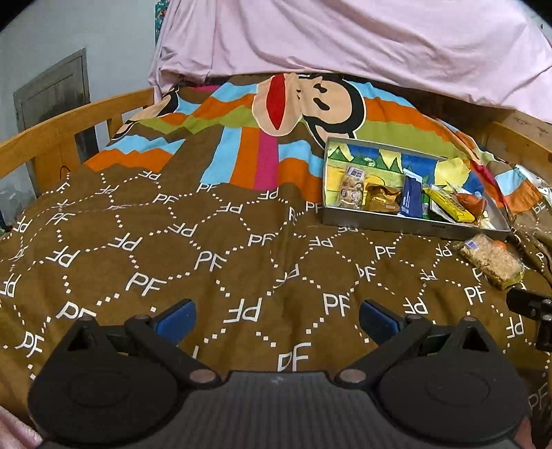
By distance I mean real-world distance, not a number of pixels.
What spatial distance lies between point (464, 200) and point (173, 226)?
1.572 feet

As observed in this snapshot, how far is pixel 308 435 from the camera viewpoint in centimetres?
4.0

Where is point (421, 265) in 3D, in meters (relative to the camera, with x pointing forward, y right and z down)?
(0.300, 0.189, 0.034)

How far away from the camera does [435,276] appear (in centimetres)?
28.1

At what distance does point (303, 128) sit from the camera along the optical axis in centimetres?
49.9

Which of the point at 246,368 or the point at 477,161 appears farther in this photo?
the point at 477,161

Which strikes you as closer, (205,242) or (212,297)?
(212,297)

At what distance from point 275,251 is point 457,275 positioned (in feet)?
0.805

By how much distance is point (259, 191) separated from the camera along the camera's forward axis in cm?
40.0

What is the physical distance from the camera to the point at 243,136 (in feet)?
1.643

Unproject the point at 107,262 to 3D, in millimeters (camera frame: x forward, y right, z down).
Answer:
(210, -167, 22)

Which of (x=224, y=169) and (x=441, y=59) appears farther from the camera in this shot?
(x=441, y=59)

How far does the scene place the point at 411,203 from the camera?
1.251ft

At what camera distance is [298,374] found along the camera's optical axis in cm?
6.1

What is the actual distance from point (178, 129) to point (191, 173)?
17.4 cm

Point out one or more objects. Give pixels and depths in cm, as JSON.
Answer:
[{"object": "brown PF-patterned quilt", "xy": [214, 256], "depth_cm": 26.4}]

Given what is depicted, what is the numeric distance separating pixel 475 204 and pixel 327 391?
46.2 centimetres

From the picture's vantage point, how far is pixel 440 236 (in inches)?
13.62
